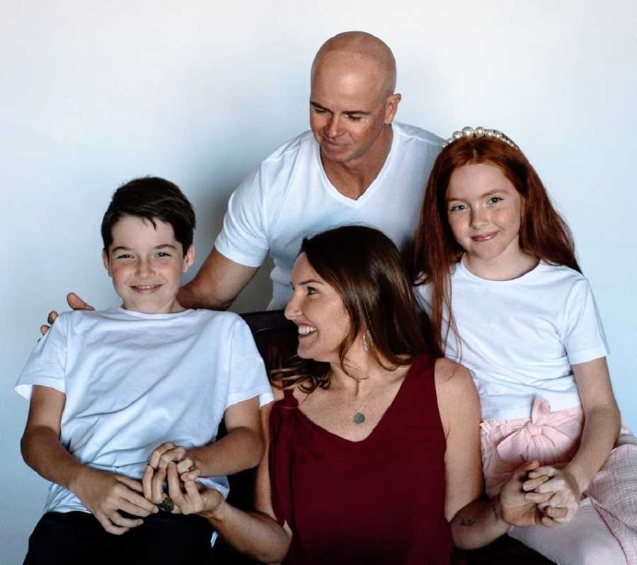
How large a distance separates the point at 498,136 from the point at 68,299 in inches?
42.4

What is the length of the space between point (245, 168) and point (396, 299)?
45.9 inches

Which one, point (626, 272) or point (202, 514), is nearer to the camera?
point (202, 514)

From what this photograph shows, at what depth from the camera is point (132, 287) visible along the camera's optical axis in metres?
2.34

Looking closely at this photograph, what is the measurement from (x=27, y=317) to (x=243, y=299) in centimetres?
71

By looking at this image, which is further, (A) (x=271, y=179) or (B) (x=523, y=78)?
(B) (x=523, y=78)

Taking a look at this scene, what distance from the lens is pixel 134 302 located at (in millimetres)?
2361

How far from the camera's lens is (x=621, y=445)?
7.57 feet

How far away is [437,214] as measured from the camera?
2.51 m

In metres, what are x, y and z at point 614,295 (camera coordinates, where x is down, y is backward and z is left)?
(0.04, -3.47, -0.97)

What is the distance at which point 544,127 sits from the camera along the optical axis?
3.34 metres

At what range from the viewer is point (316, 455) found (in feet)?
7.35

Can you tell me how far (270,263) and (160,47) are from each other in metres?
0.78

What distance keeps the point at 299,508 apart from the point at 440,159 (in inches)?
34.3

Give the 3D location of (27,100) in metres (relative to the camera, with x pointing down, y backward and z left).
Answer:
(-0.56, -3.27, 0.90)

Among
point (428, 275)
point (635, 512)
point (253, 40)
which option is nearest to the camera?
point (635, 512)

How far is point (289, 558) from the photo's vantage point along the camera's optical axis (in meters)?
2.24

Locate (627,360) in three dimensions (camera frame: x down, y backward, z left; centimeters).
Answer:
(26, -350, -103)

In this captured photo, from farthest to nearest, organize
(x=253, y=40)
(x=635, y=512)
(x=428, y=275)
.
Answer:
(x=253, y=40) > (x=428, y=275) > (x=635, y=512)

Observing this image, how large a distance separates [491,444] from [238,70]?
4.94 feet

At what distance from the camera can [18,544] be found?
138 inches

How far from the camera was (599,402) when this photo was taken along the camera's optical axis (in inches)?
91.4
